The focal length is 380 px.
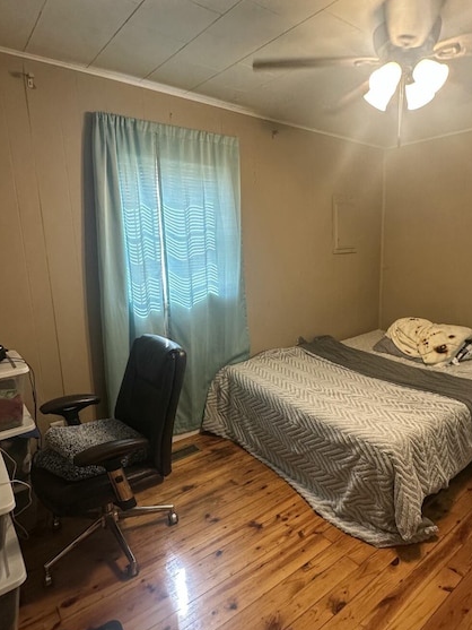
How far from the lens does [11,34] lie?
1922 mm

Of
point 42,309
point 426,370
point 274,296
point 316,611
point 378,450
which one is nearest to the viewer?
point 316,611

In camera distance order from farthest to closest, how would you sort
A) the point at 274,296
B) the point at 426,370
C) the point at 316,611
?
the point at 274,296, the point at 426,370, the point at 316,611

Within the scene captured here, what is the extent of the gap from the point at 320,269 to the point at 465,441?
1945mm

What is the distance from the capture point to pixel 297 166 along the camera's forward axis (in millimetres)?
3300

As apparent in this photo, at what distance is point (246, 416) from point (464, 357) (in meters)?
1.88

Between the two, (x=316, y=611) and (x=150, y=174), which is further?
(x=150, y=174)

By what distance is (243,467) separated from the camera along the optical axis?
2.52 metres

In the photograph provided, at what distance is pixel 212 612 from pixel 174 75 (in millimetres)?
2811

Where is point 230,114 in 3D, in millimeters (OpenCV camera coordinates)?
(-22, -1512, 2880)

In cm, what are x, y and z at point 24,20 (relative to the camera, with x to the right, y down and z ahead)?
(-95, -134, 181)

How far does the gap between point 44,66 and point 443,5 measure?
6.67ft

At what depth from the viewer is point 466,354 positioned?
9.80ft

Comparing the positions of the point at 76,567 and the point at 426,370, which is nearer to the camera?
the point at 76,567

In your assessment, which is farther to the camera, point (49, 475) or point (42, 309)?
point (42, 309)

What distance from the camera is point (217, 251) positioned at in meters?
2.84

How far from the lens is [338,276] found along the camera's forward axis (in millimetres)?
3721

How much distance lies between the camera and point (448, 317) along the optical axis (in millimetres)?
3534

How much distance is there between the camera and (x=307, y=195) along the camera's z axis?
11.2ft

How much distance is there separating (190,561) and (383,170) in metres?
3.89

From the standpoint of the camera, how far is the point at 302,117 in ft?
9.94

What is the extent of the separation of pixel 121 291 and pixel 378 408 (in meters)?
1.73

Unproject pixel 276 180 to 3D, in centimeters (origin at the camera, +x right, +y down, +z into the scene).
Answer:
(36, -113, 319)
